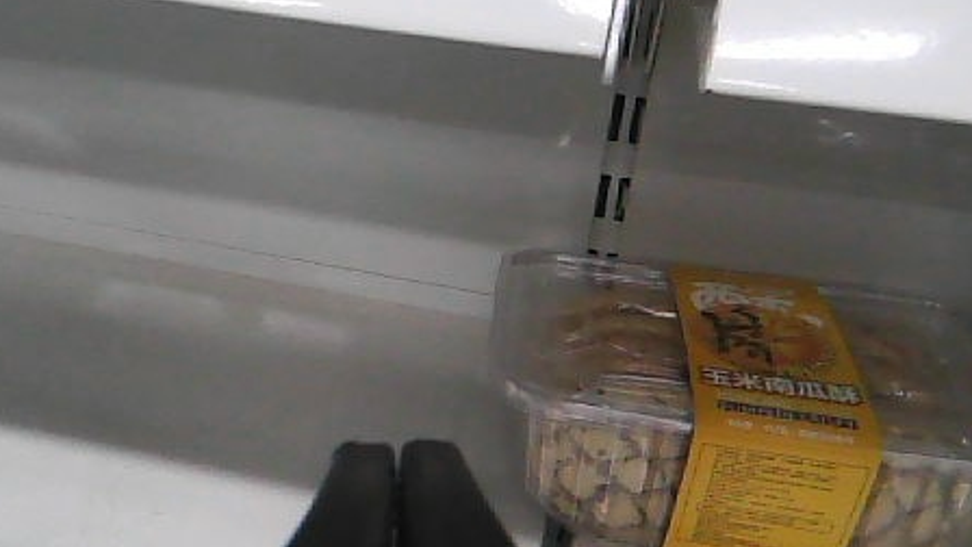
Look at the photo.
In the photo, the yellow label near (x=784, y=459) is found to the right of the gripper.
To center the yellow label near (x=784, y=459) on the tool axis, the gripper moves 0.159 m to the right and 0.163 m down.
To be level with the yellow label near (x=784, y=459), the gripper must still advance 0.276 m.
